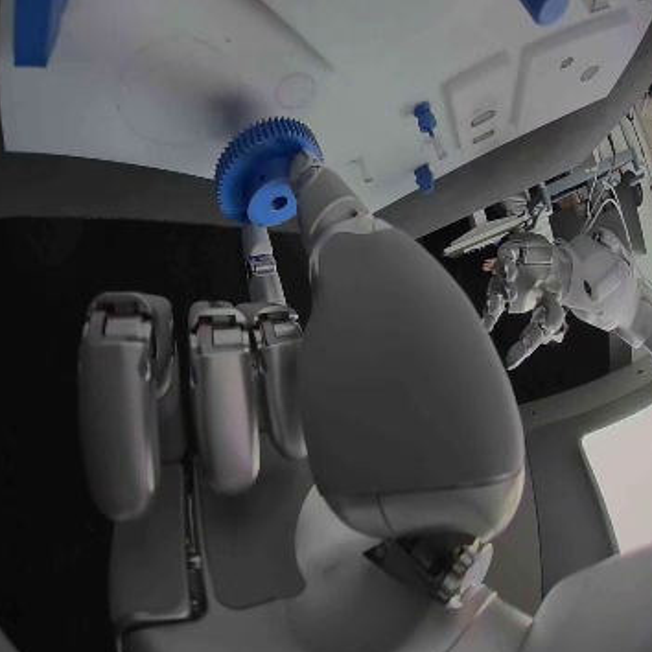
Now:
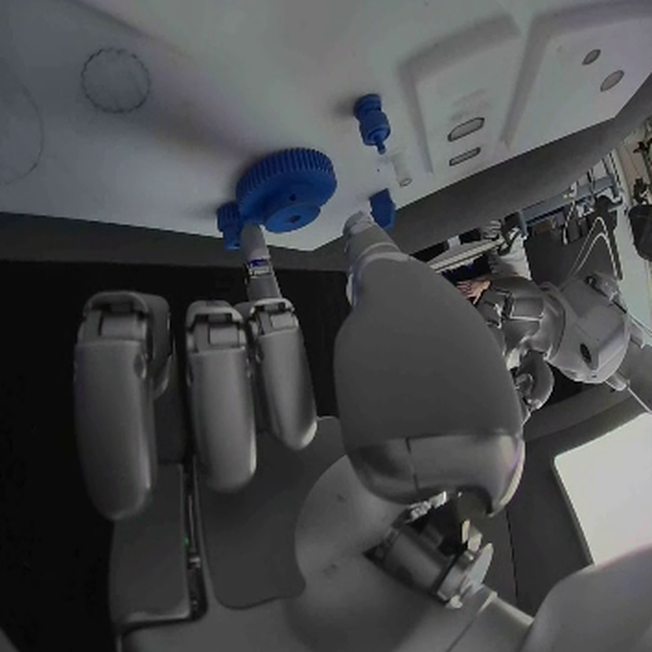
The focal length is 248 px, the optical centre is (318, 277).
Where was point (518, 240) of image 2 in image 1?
[543, 215]
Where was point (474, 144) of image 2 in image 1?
[489, 128]
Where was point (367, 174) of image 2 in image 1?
[413, 152]
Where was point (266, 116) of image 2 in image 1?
[364, 115]
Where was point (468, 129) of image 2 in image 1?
[484, 118]
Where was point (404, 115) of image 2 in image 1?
[442, 112]
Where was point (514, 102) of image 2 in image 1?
[516, 97]
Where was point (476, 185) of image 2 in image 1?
[495, 158]
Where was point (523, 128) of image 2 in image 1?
[525, 113]
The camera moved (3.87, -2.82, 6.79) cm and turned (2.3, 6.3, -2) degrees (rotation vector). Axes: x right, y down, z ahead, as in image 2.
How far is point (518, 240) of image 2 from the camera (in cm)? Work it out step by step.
Same point in image 1: (543, 215)
Lens distortion: too large to triangulate
Depth by eye ≈ 106.9 cm
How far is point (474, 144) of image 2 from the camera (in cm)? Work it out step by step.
Same point in image 1: (489, 128)
Lens distortion: too large to triangulate
Depth by eye ≈ 14.0 cm
